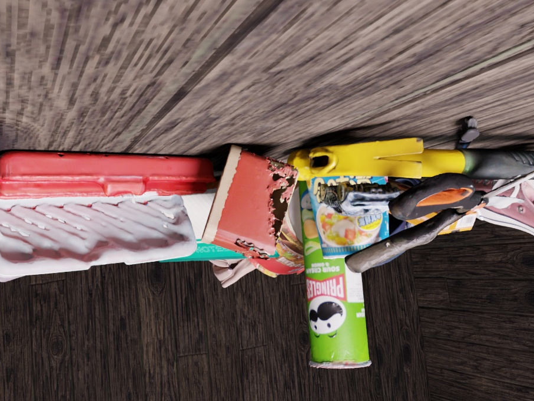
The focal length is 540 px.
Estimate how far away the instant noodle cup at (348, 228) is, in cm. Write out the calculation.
Edge pixels: (342, 176), (342, 258)
Real size ≈ 9.0 cm
Apparent size = 258 - 176 = 82 px
Depth = focal length · real size / apparent size = 540 · 9.0 / 82 = 59.3 cm
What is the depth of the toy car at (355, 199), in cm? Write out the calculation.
Edge pixels: (317, 189), (403, 190)
Real size ≈ 7.6 cm
Apparent size = √((403 - 317)² + (190 - 189)²) = 86 px
Depth = focal length · real size / apparent size = 540 · 7.6 / 86 = 47.7 cm
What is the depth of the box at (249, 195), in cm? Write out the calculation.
Edge pixels: (266, 157), (236, 251)
Real size ≈ 9.7 cm
Apparent size = √((266 - 236)² + (251 - 157)²) = 99 px
Depth = focal length · real size / apparent size = 540 · 9.7 / 99 = 52.9 cm
